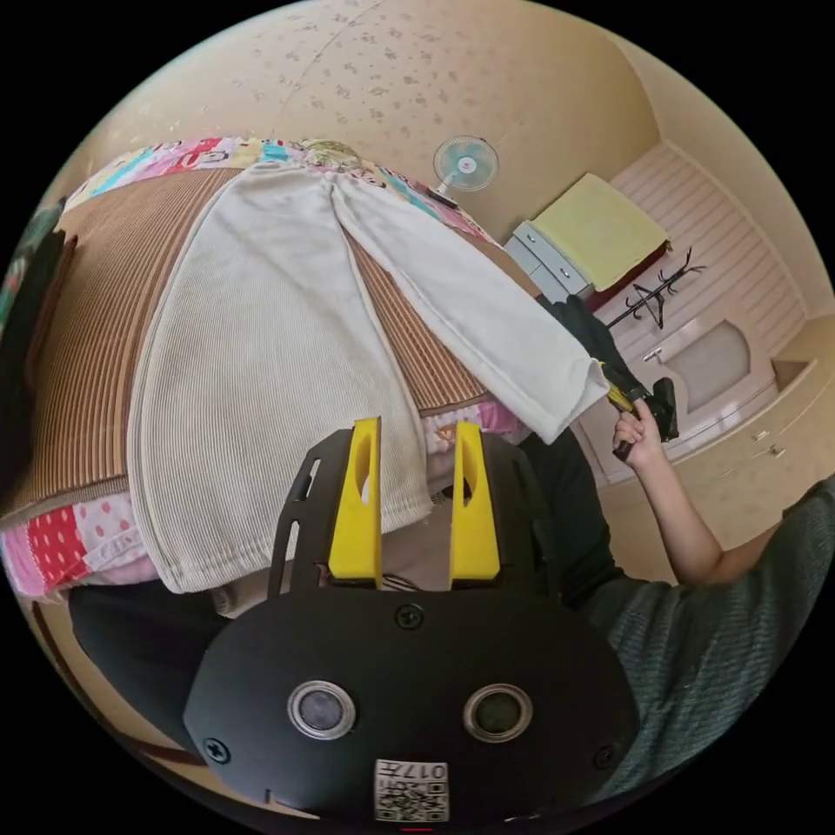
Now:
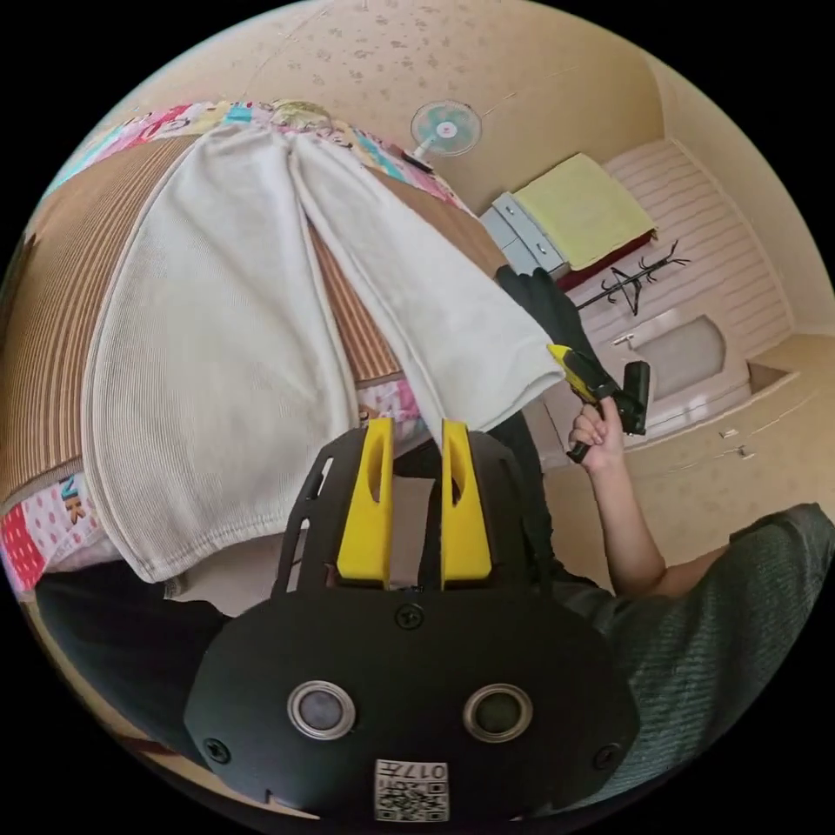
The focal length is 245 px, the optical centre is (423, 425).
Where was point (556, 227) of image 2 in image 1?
[576, 250]
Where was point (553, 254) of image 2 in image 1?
[577, 277]
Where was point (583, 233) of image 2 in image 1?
[602, 253]
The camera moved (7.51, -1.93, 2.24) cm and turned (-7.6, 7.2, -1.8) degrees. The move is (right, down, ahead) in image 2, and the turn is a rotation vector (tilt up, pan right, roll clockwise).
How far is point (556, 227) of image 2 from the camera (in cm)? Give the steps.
Same point in image 1: (576, 250)
Lens distortion: too large to triangulate
Depth: about 152.8 cm
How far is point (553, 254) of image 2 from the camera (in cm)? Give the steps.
Same point in image 1: (577, 277)
Lens distortion: too large to triangulate
Depth: about 159.0 cm
